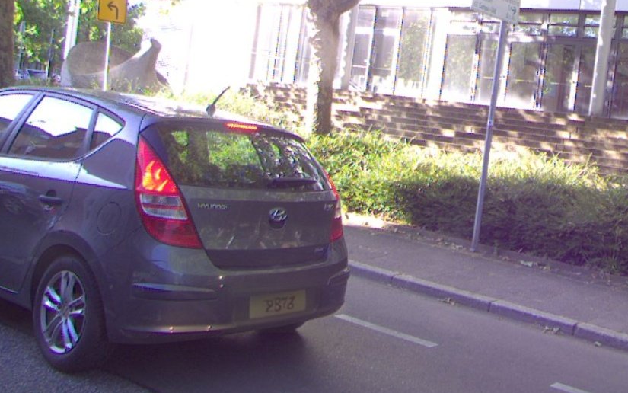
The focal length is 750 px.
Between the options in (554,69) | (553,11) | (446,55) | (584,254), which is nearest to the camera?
(584,254)

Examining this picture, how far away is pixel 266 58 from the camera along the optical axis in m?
32.3

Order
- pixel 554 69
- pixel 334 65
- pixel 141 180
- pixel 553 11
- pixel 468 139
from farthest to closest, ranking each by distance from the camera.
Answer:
pixel 554 69
pixel 553 11
pixel 468 139
pixel 334 65
pixel 141 180

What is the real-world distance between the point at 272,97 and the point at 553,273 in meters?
16.1

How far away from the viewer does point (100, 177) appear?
4.41 metres

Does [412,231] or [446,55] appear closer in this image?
[412,231]

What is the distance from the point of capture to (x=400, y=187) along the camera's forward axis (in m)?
10.3

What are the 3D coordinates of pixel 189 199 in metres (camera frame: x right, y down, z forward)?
(-0.62, 0.01, 4.16)

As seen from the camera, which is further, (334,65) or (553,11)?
(553,11)

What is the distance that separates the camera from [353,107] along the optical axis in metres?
21.2

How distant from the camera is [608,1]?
17.0m

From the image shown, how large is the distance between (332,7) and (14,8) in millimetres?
10031

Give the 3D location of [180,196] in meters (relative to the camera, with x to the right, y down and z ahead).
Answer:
(-0.68, 0.00, 4.24)

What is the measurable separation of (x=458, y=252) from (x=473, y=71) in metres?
17.9

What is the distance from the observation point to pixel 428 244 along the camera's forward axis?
9.51 metres

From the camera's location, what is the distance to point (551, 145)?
16.1 meters

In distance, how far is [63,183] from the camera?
4.53m

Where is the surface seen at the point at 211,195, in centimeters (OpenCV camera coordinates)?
(-53, -1, 428)

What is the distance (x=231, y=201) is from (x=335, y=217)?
35.4 inches

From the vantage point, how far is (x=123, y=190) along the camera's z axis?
4.23 metres

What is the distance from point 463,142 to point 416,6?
32.2ft

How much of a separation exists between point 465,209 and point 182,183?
5931 millimetres

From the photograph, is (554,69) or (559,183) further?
(554,69)
